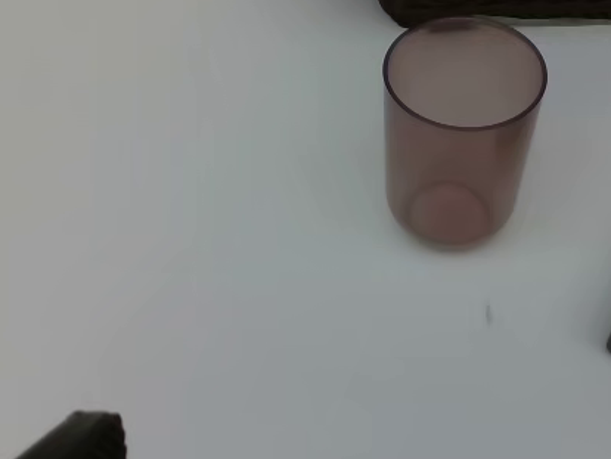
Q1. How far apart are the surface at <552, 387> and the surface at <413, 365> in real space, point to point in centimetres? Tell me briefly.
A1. Approximately 6.3 cm.

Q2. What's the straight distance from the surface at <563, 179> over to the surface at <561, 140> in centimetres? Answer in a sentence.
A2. They're about 2.8 cm apart.

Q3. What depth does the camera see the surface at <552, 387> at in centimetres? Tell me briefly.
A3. Roughly 40.0 cm.

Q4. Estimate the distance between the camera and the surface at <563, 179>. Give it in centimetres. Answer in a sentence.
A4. It's 47.2 cm away.

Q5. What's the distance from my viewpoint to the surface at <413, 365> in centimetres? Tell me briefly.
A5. Roughly 41.2 cm.

